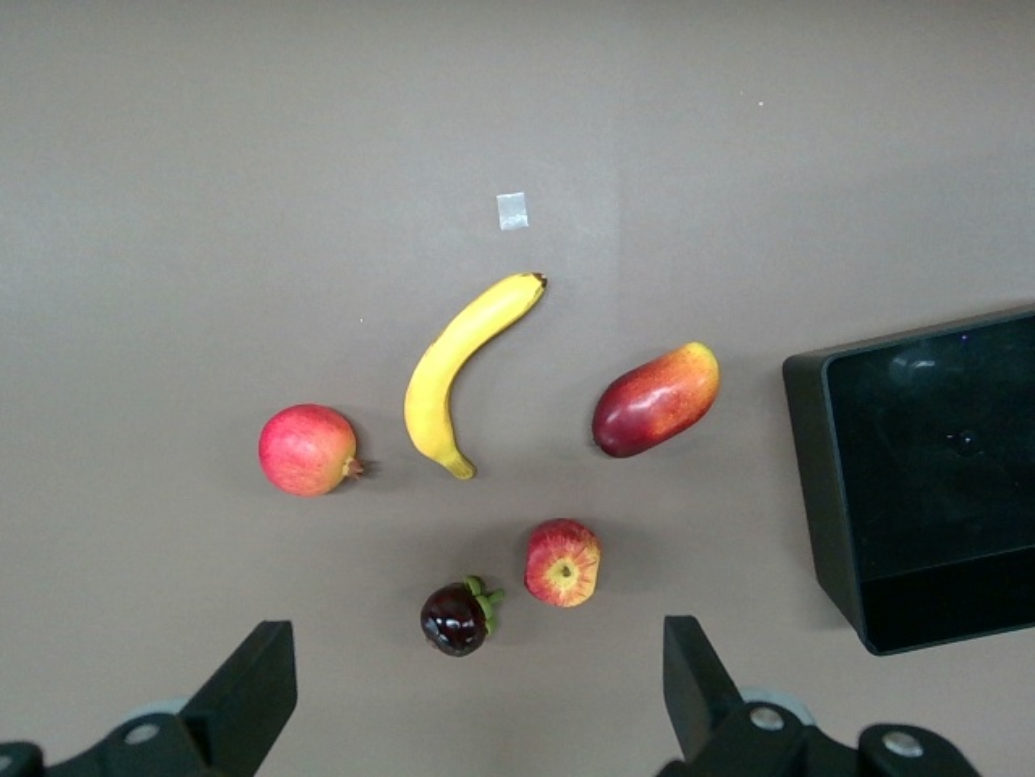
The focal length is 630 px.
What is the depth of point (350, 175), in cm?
53.6
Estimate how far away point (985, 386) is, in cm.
54.9
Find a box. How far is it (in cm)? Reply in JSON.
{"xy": [938, 470], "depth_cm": 55.9}
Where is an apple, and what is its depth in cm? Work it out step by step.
Location: (561, 562)
Edge pixels: (555, 606), (569, 520)
Span in pixels = √((569 - 555)² + (606 - 520)²) = 87 px
Physical span ≈ 7.1 cm
Distance from the camera = focal length · physical span / span in pixels = 630 · 7.1 / 87 = 51.4 cm
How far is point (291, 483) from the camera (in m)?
0.51
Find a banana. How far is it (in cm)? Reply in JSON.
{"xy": [432, 379], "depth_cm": 52.2}
